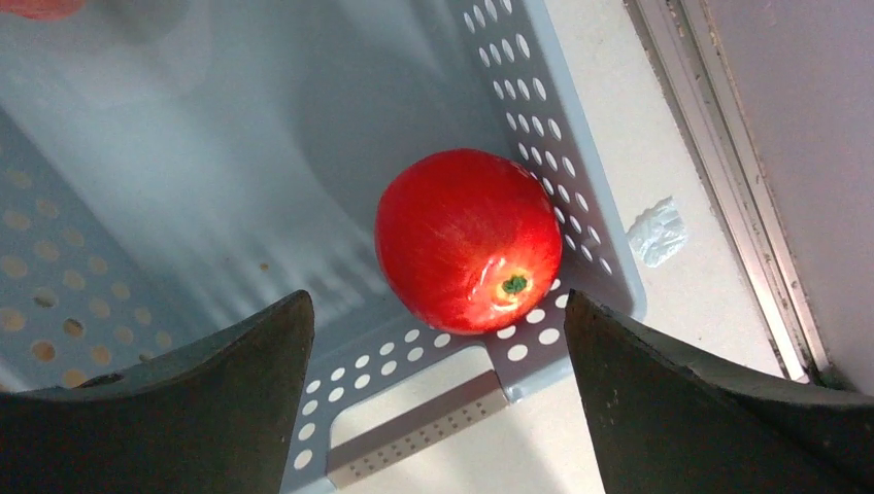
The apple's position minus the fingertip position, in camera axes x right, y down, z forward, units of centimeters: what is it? 1.1, -1.9, 1.7
